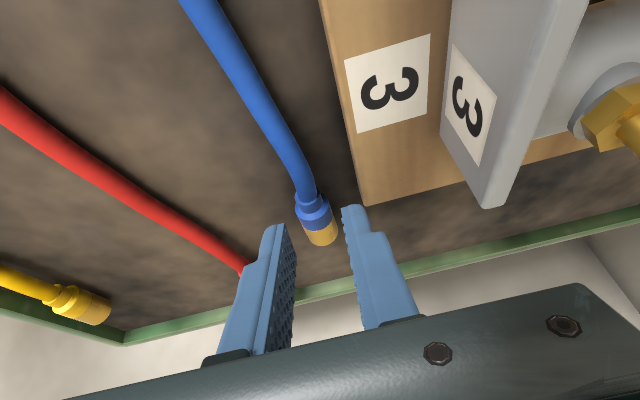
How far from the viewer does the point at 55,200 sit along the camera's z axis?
13.8cm

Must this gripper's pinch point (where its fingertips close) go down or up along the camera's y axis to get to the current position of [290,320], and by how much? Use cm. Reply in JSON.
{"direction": "down", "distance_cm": 2.7}

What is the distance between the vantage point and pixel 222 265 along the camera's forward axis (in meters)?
0.21

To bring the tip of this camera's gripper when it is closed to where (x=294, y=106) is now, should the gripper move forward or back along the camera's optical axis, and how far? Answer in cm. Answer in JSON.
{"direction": "back", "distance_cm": 3.2}

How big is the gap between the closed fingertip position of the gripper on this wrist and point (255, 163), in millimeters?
43

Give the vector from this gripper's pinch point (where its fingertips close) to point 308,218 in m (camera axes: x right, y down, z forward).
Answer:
(-0.005, -0.007, 0.000)

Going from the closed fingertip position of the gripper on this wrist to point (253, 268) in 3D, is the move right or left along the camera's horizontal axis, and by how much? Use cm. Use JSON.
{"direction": "left", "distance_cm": 2.4}

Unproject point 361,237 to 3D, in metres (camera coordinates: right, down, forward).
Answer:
(0.015, 0.014, 0.117)

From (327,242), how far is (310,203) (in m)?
0.03

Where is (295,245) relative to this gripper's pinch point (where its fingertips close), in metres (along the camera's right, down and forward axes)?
(-0.014, 0.013, 0.049)

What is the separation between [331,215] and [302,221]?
0.01m

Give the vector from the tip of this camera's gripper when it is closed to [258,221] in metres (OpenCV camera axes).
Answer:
(-0.033, -0.004, 0.022)

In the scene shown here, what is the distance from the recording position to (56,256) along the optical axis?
170mm

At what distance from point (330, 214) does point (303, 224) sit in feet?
0.05

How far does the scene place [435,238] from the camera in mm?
224

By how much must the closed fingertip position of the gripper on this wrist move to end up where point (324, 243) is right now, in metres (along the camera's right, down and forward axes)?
(0.003, 0.008, 0.018)

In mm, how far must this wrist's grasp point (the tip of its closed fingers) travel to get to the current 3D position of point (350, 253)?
42

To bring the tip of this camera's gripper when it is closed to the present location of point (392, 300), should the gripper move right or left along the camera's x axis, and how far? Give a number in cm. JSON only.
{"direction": "right", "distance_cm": 2.0}

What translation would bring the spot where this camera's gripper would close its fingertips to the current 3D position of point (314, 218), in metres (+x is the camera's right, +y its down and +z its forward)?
(-0.002, -0.007, -0.001)

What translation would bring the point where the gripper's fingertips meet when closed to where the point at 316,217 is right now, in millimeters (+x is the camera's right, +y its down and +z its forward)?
(-1, -7, -1)
